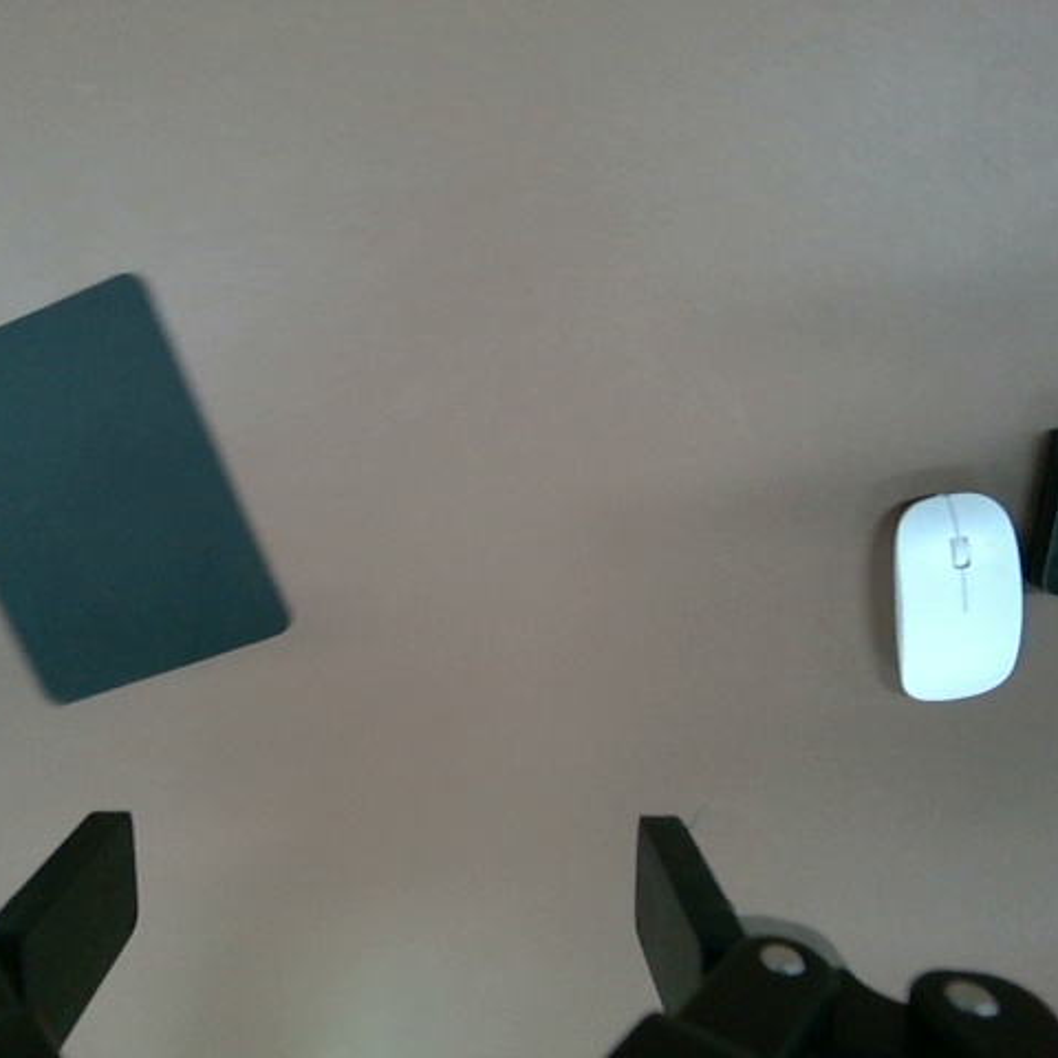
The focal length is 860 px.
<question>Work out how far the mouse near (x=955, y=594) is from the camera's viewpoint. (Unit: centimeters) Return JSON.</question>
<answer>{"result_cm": 42.3}</answer>
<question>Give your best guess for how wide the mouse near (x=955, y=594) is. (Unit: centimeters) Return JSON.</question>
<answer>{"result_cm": 6.1}</answer>
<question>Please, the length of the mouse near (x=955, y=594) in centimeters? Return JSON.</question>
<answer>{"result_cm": 10.8}</answer>
